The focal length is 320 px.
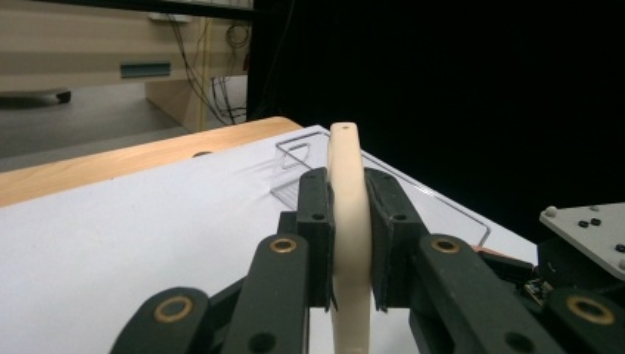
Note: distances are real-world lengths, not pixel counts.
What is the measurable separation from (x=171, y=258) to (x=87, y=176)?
0.673 ft

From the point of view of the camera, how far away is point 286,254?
0.067m

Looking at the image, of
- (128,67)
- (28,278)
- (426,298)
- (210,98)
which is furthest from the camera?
(210,98)

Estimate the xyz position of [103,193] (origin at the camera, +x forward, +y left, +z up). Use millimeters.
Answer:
(367, 242, -20)

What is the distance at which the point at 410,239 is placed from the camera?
0.076 m

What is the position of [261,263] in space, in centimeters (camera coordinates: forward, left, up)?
(6.4, 1.0, -1.7)

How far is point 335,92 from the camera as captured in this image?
1.421 m

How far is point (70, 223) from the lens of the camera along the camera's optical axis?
0.321 m

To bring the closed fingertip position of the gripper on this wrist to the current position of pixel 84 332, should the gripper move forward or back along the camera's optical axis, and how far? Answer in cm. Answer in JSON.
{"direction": "forward", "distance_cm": 12.7}

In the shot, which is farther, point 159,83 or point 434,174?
point 159,83

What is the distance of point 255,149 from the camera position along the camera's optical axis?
531 millimetres

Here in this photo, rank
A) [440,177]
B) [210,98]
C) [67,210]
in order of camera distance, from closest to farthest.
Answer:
[67,210] → [440,177] → [210,98]

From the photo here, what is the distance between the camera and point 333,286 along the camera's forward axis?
0.295 feet

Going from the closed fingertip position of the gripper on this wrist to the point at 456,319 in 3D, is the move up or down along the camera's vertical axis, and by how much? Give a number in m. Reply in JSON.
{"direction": "down", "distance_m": 0.016}

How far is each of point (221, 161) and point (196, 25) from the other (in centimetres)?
122.7

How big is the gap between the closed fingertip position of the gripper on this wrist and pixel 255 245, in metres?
0.259

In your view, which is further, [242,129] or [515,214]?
[515,214]

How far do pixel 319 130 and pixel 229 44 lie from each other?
1.213 meters

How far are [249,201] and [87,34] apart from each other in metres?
1.194

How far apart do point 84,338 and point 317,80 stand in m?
1.360

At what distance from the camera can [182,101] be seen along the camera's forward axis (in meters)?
1.766

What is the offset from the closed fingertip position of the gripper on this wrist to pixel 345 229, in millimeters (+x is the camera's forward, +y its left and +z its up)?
(-27, 1, -7)

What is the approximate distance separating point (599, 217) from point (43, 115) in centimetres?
210.8

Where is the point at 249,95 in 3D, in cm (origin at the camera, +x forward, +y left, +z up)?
(157.1, 31.2, 40.1)

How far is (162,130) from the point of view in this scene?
174.7 centimetres

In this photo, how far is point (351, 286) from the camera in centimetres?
8.8

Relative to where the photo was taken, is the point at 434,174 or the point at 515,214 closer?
the point at 515,214
